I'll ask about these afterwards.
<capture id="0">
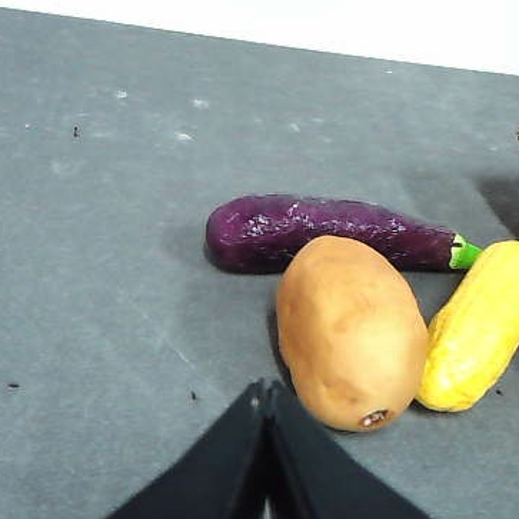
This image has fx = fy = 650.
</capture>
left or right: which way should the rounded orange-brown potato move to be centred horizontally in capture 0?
Left.
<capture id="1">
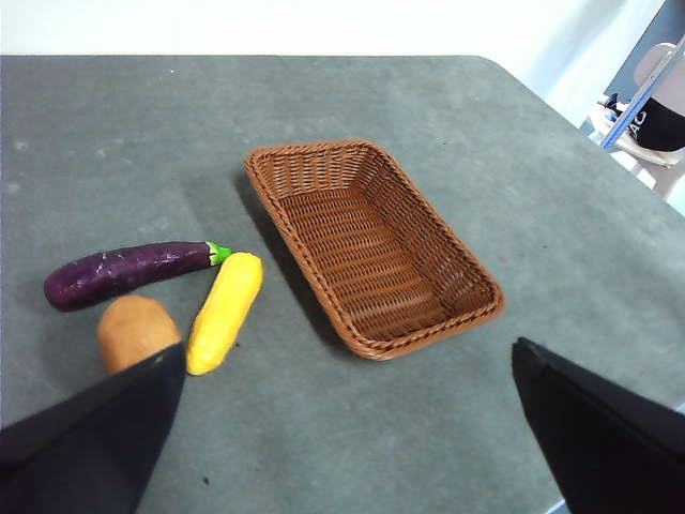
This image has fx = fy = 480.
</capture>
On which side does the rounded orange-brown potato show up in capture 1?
Left.
